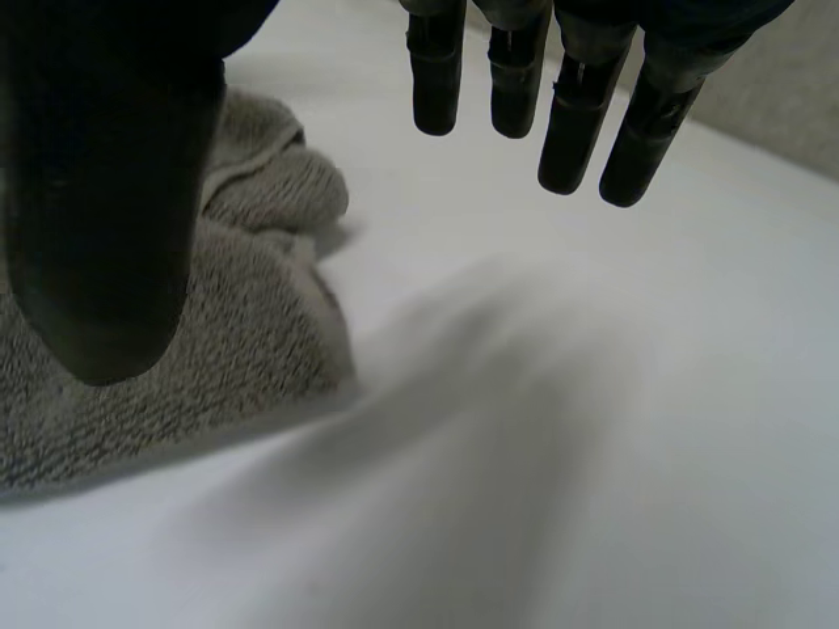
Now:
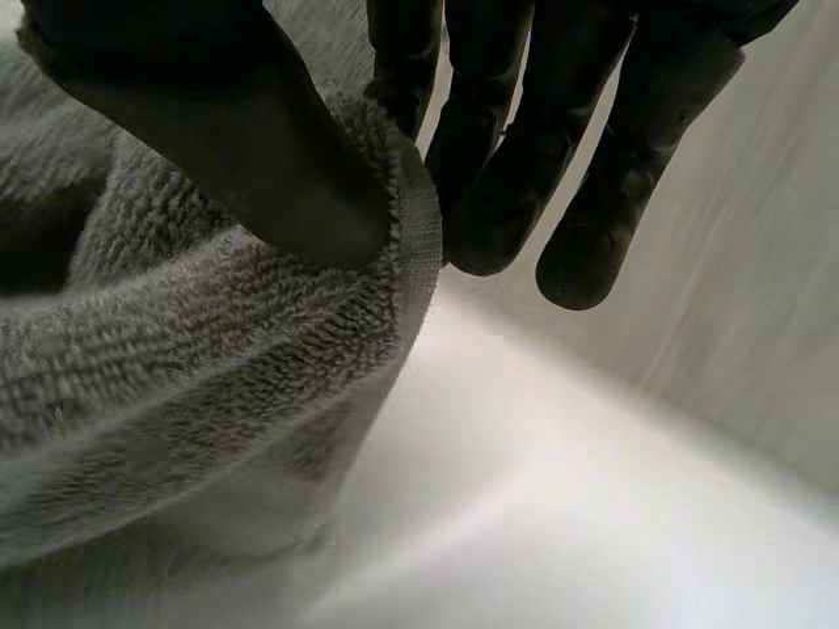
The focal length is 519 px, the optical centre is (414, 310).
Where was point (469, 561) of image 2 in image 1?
[498, 198]
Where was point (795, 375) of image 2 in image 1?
[789, 50]
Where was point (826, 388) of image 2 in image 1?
[817, 57]
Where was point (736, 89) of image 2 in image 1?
out of view
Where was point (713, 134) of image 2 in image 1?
out of view
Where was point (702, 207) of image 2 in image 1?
out of view
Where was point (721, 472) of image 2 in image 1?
[708, 149]
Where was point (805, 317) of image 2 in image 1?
out of view
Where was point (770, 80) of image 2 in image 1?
out of view
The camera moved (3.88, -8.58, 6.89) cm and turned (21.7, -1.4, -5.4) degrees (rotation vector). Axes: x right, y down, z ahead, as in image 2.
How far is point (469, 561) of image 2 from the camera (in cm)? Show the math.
Same point in image 1: (498, 198)
Lens distortion: small
Corrected for the turn = (498, 198) rotated by (-21.7, 1.4, 5.4) degrees = (511, 406)
Shift in y = 406 - 561 = -155 px
Pixels from centre = 406 - 310 = 96 px
Depth = (focal length * move down - pixels from centre * move ahead) / shift = (519 * (-8.58) - 96 * 6.89) / (-155) = (-4453.02 - 661.44) / (-155) = -5114.46 / (-155) = 33.0 cm
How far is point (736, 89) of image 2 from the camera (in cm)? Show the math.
Same point in image 1: out of view, so can't triangulate
Depth ~ 54.1 cm
